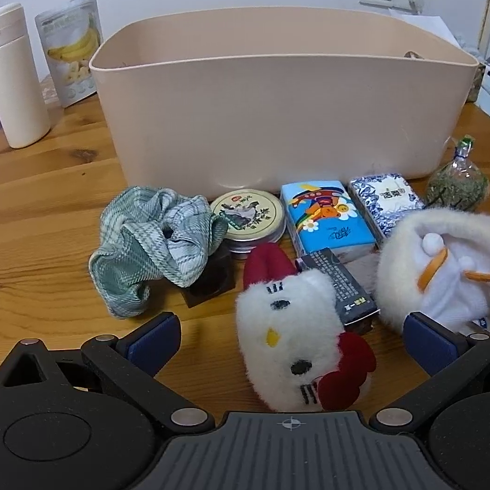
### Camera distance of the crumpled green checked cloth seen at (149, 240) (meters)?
approximately 0.159 meters

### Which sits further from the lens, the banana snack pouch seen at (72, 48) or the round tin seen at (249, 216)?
the banana snack pouch

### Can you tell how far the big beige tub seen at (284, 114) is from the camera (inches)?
approximately 8.3 inches

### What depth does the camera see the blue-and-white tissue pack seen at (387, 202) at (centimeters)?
approximately 24.3 centimeters

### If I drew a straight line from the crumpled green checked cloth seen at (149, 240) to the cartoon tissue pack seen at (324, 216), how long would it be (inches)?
approximately 4.5 inches

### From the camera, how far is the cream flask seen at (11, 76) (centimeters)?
approximately 26.6 centimeters

